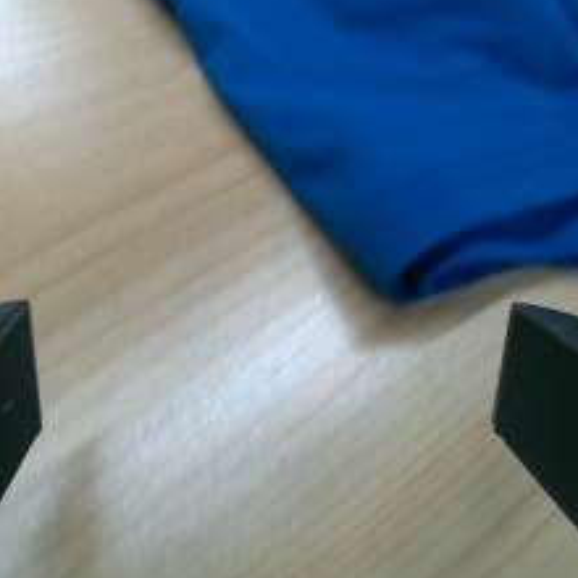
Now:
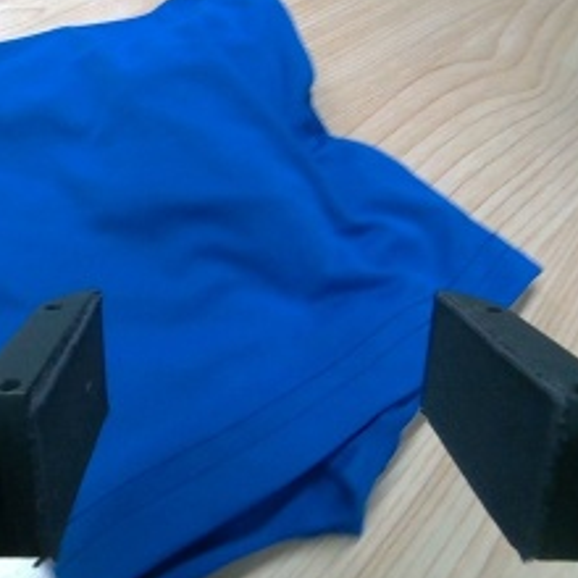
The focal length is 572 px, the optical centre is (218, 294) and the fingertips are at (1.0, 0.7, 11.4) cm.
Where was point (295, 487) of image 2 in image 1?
[572, 209]
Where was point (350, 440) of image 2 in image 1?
out of view
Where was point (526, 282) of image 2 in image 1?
out of view
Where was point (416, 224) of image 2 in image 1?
out of view
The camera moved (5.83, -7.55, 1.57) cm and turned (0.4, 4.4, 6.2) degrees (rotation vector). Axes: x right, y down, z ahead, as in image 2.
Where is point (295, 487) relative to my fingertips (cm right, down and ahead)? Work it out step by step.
In image 1: (572, 209)
Lens distortion: small
Without the rotation = (572, 209) rotated by (-0.4, -4.4, -6.2) degrees = (503, 183)
Parallax in y = 183 - 487 = -304 px
Pixels from centre = 183 - 294 = -111 px
Depth = (focal length * move down - pixels from centre * move ahead) / parallax = (572 * (-7.55) - (-111) * 1.57) / (-304) = (-4318.6 - (-174.27)) / (-304) = -4144.33 / (-304) = 13.6 cm
Right of the camera = (x - centre x) * depth / focal length = (295 - 218) * 13.6 / 572 = 1.8 cm
Down from the camera = (y - centre y) * depth / focal length = (487 - 294) * 13.6 / 572 = 4.6 cm
Offset = (right, down, depth) - fingertips = (1.8, 4.6, 13.6) - (1.0, 0.7, 11.4) = (0.8, 3.9, 2.2) cm
Between the fingers? no
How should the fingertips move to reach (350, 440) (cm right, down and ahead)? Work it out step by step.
In image 1: out of view, so can't triangulate
Estimated depth: about 13.9 cm
Right of the camera = (x - centre x) * depth / focal length = (350 - 218) * 13.9 / 572 = 3.2 cm
Down from the camera = (y - centre y) * depth / focal length = (440 - 294) * 13.9 / 572 = 3.5 cm
Offset = (right, down, depth) - fingertips = (3.2, 3.5, 13.9) - (1.0, 0.7, 11.4) = (2.2, 2.8, 2.5) cm
Between the fingers? no
